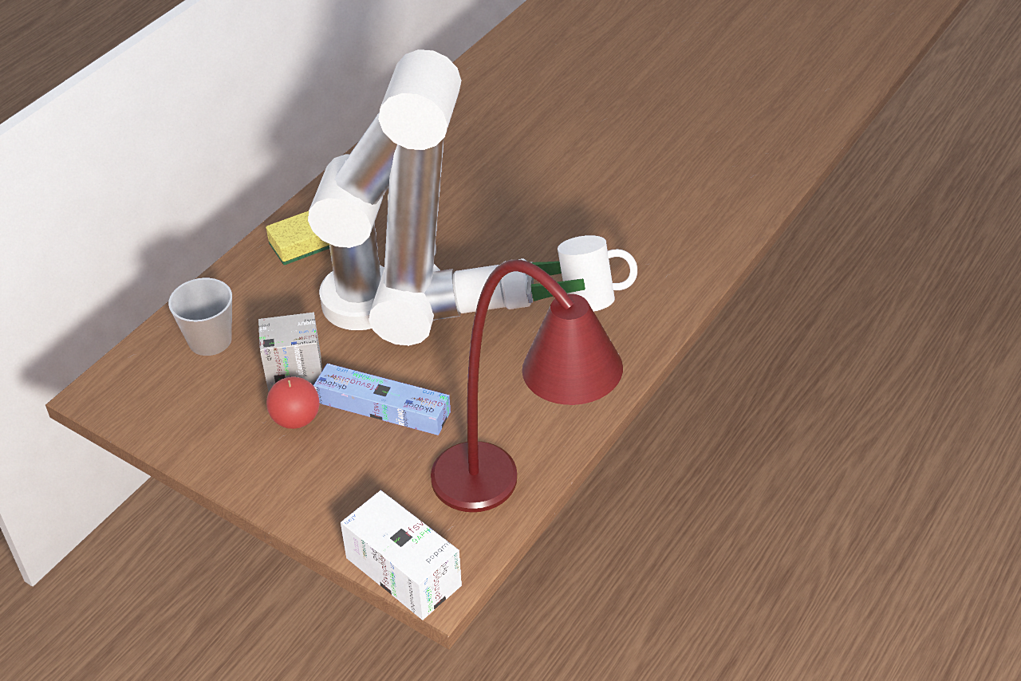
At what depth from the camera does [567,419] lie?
6.201 ft

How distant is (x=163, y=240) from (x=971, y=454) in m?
1.495

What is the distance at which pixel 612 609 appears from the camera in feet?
7.840

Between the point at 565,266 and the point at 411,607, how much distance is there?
1.682ft

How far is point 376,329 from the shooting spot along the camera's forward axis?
194.5 centimetres

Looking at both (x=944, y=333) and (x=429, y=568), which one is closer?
(x=429, y=568)

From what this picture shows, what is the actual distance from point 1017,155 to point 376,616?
1.839 metres

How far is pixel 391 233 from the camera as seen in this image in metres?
1.870

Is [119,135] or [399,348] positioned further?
[119,135]

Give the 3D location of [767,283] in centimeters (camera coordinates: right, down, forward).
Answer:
(53.3, -11.8, 294.2)

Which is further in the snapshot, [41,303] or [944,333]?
[944,333]

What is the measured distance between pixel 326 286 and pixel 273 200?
616mm

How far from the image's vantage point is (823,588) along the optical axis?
241.3 centimetres

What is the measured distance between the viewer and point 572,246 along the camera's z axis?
6.296ft

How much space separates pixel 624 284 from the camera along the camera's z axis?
76.48 inches

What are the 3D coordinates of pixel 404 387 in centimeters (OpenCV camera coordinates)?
(-14.2, 6.2, 188.8)

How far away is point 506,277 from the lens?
6.270ft
